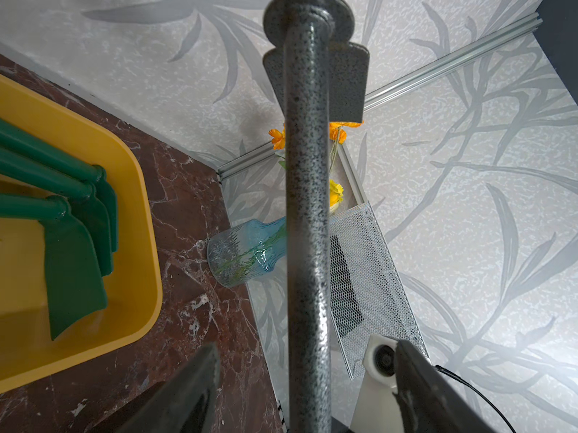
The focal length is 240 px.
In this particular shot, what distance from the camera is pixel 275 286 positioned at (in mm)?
737

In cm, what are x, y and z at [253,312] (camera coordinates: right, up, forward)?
(-9.5, -24.8, 68.6)

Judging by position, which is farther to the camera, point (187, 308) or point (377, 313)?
point (377, 313)

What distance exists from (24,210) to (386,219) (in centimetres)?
67.4

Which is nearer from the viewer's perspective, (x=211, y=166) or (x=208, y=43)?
(x=208, y=43)

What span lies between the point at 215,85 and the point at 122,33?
16.8cm

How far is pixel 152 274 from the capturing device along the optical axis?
32.5 cm

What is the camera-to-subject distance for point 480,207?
1.985ft

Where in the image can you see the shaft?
[307, 224]

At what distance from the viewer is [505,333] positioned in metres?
0.56

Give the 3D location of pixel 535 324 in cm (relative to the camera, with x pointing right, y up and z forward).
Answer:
(58.3, -23.9, 53.8)

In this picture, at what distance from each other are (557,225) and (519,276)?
5.81 inches

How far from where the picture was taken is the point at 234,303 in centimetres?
59.5

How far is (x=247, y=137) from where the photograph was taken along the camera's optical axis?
723 mm

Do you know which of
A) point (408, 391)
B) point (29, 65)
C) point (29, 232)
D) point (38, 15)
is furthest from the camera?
point (29, 65)

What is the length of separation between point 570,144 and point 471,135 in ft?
0.72

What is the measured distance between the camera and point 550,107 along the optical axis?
1.907 ft

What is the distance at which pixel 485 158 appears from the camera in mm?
614
